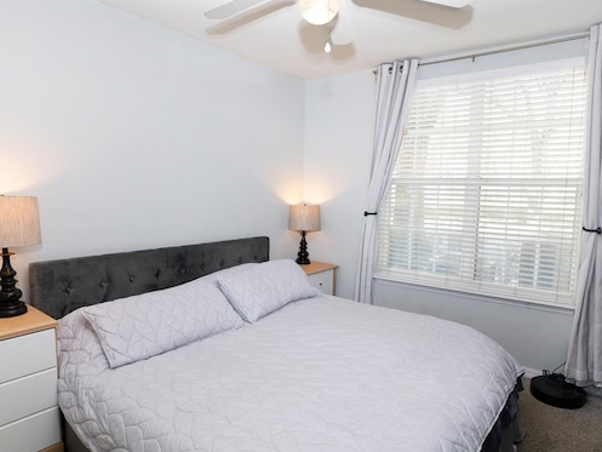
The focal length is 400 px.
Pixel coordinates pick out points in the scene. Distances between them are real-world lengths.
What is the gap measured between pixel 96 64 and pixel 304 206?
1.98 meters

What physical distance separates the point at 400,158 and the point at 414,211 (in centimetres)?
49

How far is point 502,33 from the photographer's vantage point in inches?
108

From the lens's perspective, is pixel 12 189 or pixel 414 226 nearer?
pixel 12 189

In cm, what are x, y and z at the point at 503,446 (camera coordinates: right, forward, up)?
(102, 197, -111)

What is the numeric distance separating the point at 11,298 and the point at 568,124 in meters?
3.55

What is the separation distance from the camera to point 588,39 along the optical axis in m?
2.62

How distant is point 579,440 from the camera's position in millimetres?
2227

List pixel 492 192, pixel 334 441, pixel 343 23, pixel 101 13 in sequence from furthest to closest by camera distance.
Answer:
pixel 492 192 → pixel 101 13 → pixel 343 23 → pixel 334 441

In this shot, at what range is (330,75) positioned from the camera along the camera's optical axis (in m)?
3.87

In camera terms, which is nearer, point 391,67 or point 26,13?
point 26,13

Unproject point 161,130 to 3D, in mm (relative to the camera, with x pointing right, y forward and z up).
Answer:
(-976, 2899, 672)

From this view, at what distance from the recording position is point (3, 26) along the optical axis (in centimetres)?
218

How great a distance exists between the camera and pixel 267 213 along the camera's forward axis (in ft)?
12.4

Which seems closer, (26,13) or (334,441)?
(334,441)

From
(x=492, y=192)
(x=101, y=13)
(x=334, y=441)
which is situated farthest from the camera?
(x=492, y=192)

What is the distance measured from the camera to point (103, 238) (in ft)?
8.64

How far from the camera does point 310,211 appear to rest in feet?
12.5

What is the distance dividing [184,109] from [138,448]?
90.2 inches

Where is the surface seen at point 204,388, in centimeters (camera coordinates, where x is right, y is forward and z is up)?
(-40, 169, -68)

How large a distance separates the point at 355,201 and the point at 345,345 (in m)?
1.94

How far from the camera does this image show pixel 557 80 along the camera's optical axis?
9.12ft

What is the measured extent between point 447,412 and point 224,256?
6.99ft
